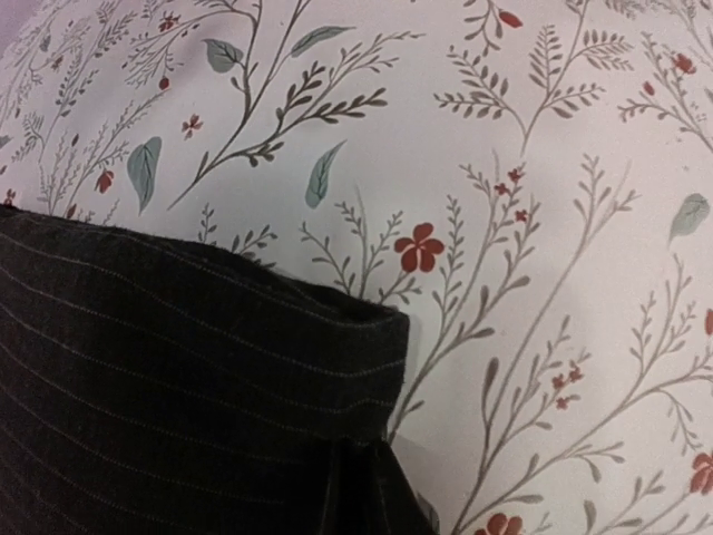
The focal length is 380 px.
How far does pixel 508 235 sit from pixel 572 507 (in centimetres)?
8.3

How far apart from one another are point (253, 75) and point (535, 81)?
10.7 cm

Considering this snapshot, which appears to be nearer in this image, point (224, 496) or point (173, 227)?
point (224, 496)

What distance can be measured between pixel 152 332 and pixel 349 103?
10.0cm

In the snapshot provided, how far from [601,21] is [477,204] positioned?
0.107 metres

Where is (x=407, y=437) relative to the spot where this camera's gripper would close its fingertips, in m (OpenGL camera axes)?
(0.014, 0.004, -0.002)

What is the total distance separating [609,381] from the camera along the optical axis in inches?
3.43

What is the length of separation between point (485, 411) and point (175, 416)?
9.1 centimetres

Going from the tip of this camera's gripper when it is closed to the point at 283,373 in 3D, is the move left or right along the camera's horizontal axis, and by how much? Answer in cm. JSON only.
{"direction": "left", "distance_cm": 2.0}

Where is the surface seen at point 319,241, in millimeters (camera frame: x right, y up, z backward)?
(-10, 6, -114)

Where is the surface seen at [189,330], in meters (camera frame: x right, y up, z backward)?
(-0.049, -0.020, -0.106)

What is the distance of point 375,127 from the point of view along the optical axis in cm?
11.9

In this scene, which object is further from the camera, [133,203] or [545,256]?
[133,203]

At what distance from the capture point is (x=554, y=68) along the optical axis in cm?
11.2

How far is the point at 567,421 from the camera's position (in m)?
0.087

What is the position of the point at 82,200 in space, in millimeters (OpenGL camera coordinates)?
(-124, 29, -143)

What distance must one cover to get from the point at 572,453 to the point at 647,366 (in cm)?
3.4

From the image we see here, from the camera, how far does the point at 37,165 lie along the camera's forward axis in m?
0.161

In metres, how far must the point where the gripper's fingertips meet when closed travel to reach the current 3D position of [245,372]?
0.038

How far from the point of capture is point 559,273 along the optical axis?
0.097m

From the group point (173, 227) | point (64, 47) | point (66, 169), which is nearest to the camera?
point (173, 227)

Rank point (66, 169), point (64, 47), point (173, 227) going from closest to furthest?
point (173, 227)
point (66, 169)
point (64, 47)

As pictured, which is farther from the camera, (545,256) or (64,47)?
(64,47)

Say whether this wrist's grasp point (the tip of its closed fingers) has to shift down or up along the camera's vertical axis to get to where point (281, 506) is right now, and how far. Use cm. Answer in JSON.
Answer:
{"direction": "down", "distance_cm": 2.0}

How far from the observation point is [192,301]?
107mm

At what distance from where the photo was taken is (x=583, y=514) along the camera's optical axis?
0.079 meters

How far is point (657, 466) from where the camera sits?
77mm
